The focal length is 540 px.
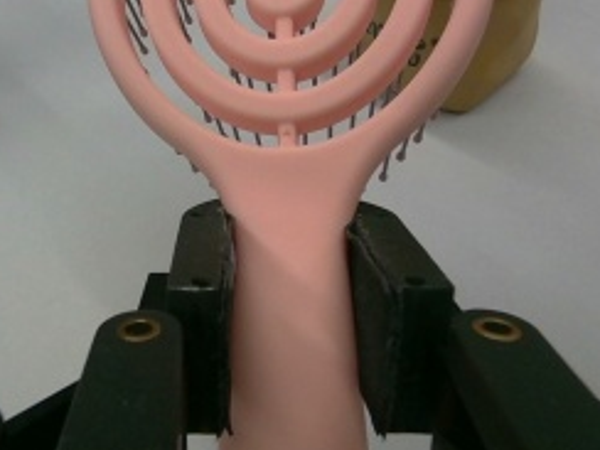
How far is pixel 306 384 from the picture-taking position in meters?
0.081

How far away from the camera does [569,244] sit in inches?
8.22

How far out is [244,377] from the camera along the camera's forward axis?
82 mm

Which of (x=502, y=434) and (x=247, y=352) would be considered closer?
(x=502, y=434)

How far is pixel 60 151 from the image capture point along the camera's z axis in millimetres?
268

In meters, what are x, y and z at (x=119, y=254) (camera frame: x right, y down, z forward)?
(-0.078, 0.013, 0.224)

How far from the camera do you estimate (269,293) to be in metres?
0.084

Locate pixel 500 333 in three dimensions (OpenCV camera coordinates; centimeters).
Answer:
(2.6, 1.4, 7.4)

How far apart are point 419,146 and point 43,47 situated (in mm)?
253

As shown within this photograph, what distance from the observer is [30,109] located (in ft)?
0.963

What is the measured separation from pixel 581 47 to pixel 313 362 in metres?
0.260

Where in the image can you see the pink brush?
(296, 102)

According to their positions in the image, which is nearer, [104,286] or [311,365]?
[311,365]

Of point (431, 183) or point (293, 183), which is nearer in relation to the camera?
point (293, 183)

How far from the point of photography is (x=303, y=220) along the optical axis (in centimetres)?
8.0

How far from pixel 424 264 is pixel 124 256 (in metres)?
0.172

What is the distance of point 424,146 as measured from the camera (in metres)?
0.246

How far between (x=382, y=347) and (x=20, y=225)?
21.7 centimetres
